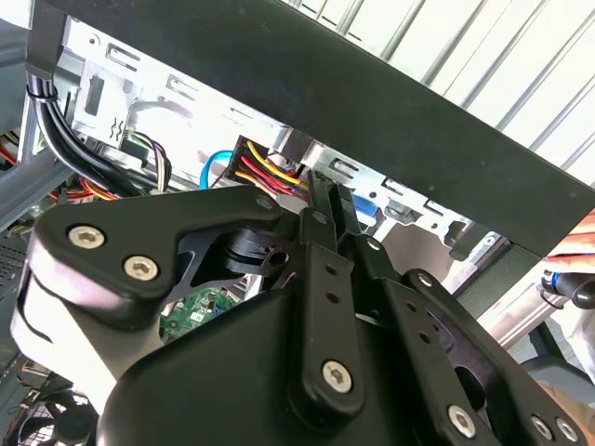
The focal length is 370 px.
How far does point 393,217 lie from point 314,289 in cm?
10.4

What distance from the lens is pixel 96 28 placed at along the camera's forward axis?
12.1 centimetres

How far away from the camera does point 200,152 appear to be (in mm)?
326

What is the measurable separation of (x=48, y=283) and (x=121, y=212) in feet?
0.07

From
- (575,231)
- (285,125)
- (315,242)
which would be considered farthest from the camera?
(575,231)

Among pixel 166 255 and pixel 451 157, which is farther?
pixel 451 157

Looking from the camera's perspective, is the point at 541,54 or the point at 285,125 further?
the point at 541,54

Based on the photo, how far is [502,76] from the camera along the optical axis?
295mm

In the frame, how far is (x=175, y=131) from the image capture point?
31.6cm

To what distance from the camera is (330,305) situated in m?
0.08

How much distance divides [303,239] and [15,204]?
204mm

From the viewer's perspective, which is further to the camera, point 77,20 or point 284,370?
point 77,20

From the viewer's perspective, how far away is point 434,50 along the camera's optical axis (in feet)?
0.93

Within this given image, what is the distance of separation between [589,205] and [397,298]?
0.12 m

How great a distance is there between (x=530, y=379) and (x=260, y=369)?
72mm

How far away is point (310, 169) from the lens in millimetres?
157

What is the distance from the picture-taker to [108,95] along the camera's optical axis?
24.2 cm

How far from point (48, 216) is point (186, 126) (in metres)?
0.26

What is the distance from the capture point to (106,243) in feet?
0.24

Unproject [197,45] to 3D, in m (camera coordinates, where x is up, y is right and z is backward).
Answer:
(0.060, -0.034, -0.124)

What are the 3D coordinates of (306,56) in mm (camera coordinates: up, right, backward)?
(56, 3, -124)

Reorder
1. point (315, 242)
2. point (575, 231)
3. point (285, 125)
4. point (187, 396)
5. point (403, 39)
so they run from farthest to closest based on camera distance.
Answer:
point (575, 231), point (403, 39), point (285, 125), point (315, 242), point (187, 396)

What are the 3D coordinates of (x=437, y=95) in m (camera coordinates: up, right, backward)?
(0.045, 0.050, -0.131)
